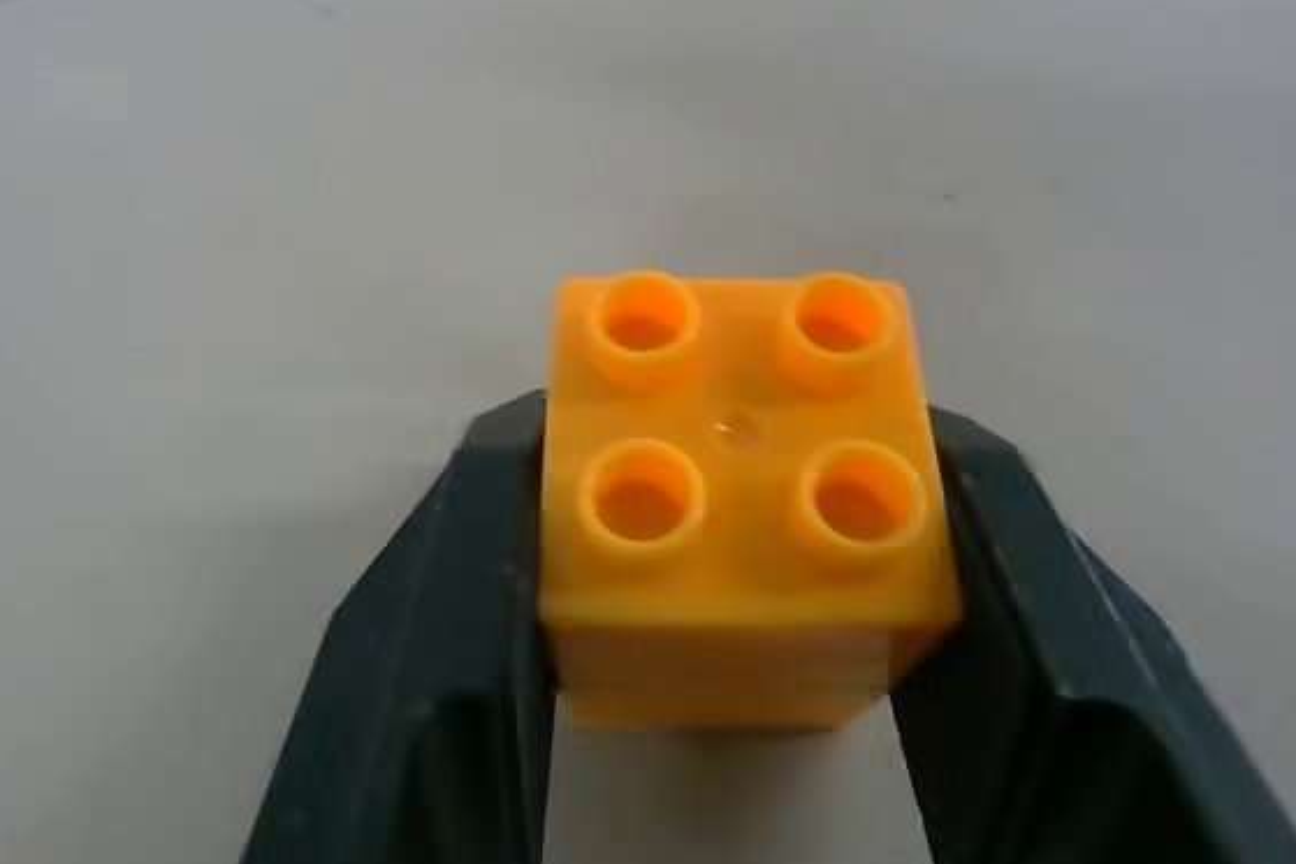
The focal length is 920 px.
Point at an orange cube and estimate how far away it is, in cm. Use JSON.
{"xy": [738, 492], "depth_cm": 7.2}
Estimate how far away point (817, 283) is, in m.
0.078
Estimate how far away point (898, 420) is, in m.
0.075
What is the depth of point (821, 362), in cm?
7.5
